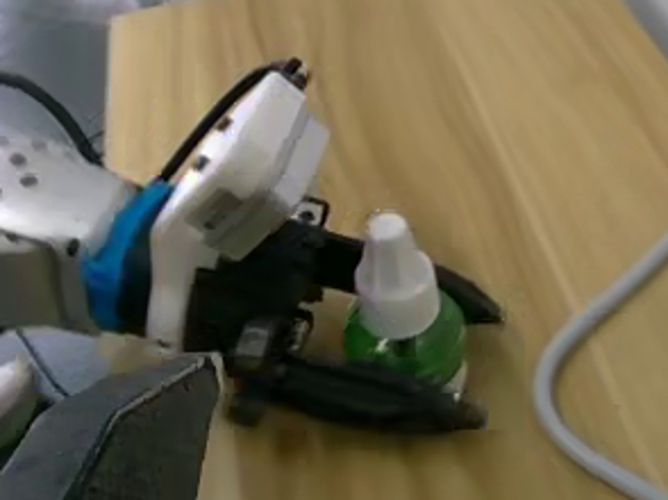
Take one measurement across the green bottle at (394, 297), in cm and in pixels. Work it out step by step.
Actual span ~ 4.0 cm
Endpoints: (356, 290), (459, 311)
Span in pixels = sqrt((459 - 356)**2 + (311 - 290)**2) = 105 px
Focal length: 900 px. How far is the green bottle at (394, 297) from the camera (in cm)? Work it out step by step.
Distance from the camera = focal length * actual span / span in pixels = 900 * 4.0 / 105 = 34.3 cm
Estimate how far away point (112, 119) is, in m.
0.49
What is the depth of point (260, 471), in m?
0.32
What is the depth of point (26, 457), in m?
0.07
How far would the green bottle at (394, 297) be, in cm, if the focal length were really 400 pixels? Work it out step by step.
Distance from the camera = focal length * actual span / span in pixels = 400 * 4.0 / 105 = 15.2 cm
